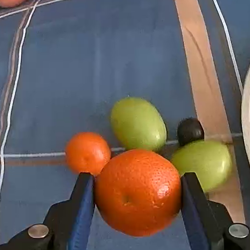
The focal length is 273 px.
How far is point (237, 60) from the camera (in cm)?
24.9
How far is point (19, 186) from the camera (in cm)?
23.4
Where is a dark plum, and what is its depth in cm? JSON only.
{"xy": [190, 131], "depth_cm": 20.9}
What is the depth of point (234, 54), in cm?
25.2
